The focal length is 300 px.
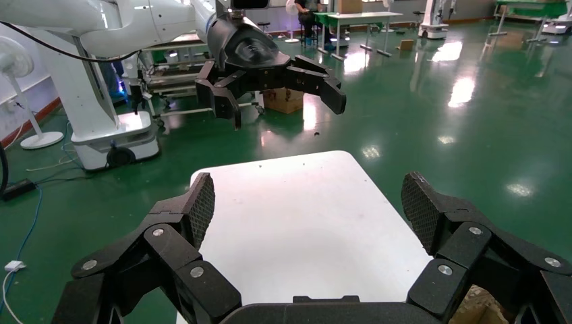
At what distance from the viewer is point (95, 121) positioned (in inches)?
78.40

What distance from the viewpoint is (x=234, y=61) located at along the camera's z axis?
0.347m

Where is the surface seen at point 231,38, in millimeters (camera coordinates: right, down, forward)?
(-69, -154, 355)

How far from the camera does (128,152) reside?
2.303 m

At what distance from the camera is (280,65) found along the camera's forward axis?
0.350m

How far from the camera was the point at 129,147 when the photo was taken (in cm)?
230.1

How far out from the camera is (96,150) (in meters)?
2.182

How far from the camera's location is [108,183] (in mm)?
2151

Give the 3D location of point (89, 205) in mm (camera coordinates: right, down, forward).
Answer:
(-1319, 268, 1940)

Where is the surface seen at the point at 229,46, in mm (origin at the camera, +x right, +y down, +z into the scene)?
(-71, -142, 353)

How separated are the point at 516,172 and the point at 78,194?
10.210ft

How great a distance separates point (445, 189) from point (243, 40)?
198.0cm

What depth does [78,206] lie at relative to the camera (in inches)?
76.14

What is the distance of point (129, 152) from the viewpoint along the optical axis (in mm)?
2313
